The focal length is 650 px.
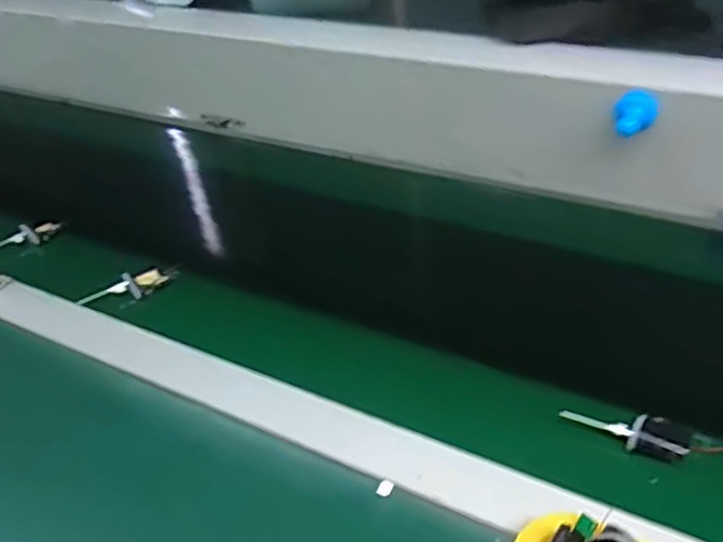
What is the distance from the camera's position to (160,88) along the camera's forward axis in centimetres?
120.6

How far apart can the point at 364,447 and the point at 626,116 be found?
0.382 metres

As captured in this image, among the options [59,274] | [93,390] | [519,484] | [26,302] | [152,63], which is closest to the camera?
[519,484]

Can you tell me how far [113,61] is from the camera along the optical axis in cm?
111.1

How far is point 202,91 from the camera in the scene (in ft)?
4.277

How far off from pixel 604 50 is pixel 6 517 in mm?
571

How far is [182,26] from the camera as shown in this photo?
44.7cm

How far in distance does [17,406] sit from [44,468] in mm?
62

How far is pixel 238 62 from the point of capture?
1.243m

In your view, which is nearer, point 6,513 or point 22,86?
point 6,513

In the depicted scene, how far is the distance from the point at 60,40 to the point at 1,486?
0.671 metres

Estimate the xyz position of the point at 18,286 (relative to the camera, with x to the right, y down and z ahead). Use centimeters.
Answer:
(-39.1, 1.7, 76.7)

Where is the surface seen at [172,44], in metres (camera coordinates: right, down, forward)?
(-0.334, -0.402, 1.177)

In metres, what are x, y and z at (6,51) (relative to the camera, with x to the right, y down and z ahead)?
(-0.470, -0.291, 0.892)

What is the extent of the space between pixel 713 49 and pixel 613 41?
0.160 feet

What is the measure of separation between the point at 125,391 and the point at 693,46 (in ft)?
1.673

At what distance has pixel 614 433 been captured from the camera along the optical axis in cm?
51.1

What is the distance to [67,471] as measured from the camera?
0.573 metres

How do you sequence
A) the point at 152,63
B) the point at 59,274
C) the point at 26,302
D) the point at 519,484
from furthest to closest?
the point at 152,63
the point at 59,274
the point at 26,302
the point at 519,484

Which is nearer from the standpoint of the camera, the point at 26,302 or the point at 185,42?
the point at 26,302

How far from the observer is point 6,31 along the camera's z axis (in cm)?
86.9

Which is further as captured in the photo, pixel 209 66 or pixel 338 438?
pixel 209 66

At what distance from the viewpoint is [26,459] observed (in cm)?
57.1
